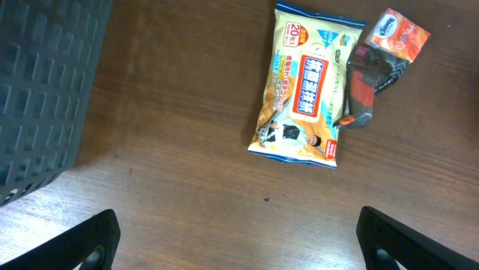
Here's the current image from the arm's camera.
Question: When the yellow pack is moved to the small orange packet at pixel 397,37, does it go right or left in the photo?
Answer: Right

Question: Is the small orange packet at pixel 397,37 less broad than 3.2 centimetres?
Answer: No

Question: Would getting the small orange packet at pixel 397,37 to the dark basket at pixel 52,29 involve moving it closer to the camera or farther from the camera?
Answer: Closer

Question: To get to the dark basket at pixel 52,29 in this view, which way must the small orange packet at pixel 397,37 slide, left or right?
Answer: Left

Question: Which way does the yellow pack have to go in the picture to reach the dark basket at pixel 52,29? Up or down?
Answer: Up

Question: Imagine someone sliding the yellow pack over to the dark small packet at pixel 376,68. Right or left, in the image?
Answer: Right

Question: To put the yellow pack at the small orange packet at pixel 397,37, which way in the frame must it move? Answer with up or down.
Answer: Up

